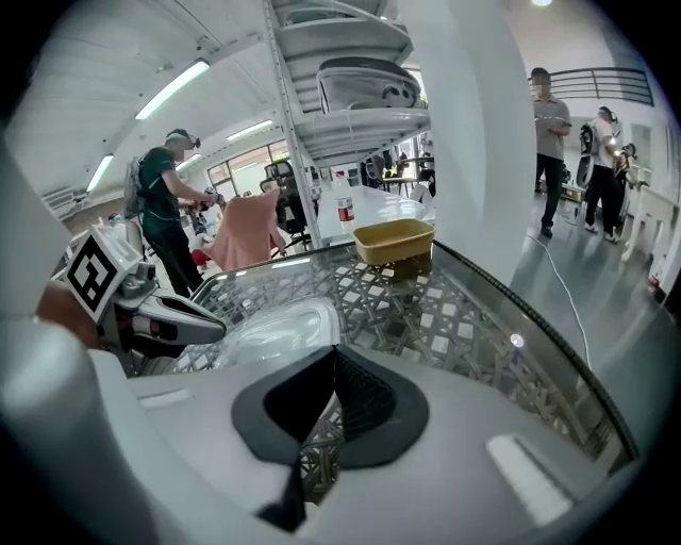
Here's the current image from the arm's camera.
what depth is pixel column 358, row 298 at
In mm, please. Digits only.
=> 254
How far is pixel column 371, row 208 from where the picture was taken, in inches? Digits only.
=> 33.7
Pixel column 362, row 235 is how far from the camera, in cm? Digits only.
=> 36.5
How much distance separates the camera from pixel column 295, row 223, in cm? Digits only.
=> 186.0
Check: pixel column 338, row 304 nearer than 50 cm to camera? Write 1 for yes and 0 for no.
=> 1
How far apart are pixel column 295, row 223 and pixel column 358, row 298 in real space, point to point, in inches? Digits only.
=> 70.9
